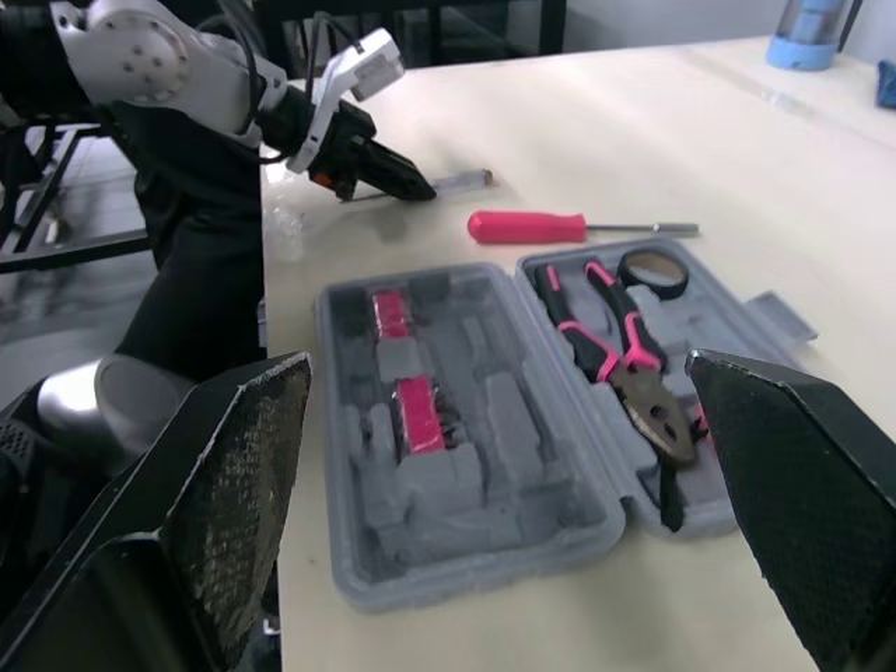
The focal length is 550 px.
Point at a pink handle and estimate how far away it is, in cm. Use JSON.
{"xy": [493, 227], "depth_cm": 38.8}
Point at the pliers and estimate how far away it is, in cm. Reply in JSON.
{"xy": [633, 371], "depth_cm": 28.5}
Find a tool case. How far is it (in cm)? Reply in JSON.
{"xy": [542, 476], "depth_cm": 24.5}
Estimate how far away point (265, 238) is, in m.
0.42
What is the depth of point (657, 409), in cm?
26.6
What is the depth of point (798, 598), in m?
0.07
